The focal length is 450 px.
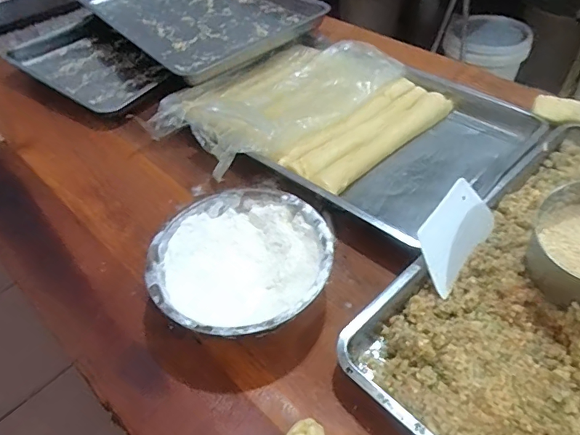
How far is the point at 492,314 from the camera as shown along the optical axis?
0.545m

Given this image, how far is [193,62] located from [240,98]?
0.557 feet

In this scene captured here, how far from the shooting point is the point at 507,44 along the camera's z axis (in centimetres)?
166.1

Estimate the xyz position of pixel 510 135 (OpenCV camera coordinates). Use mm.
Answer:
(392, -146, 803)

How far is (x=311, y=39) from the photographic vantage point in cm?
100.1

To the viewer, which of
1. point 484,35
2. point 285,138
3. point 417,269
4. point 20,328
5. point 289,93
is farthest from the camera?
point 484,35

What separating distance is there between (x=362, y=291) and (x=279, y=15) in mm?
742

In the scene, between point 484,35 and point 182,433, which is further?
point 484,35

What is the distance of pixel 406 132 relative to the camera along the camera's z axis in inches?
31.58

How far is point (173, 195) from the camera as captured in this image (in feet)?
2.594

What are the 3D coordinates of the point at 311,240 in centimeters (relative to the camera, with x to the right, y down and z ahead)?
(2.9, 3.0, 59.2)

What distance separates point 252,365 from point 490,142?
0.557 meters

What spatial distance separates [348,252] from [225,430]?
287 millimetres

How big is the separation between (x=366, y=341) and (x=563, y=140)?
1.662 feet

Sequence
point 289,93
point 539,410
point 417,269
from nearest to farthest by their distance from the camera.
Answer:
point 539,410 < point 417,269 < point 289,93

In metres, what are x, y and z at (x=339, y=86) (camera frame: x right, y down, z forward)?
(0.094, -0.247, 0.853)

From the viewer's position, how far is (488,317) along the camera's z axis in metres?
0.540

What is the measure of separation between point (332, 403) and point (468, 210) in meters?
0.304

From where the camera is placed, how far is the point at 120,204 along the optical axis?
0.776 metres

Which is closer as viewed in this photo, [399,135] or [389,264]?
[389,264]

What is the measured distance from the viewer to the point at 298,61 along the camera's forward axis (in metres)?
0.967

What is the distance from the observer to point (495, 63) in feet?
5.644

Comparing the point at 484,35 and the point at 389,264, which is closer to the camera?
the point at 389,264
